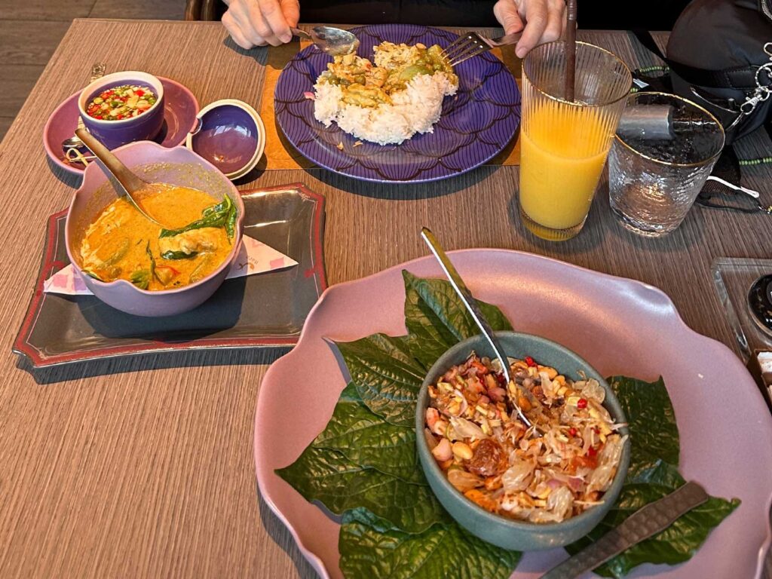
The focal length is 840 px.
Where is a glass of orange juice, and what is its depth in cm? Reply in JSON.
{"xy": [566, 134], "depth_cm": 66.0}
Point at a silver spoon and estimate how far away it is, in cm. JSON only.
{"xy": [472, 310], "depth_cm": 57.6}
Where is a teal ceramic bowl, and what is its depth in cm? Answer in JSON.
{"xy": [480, 516], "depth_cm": 49.5}
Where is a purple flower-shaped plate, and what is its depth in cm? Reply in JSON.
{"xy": [418, 154], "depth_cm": 76.0}
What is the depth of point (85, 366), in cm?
63.1
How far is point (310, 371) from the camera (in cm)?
59.9
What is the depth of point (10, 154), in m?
0.774
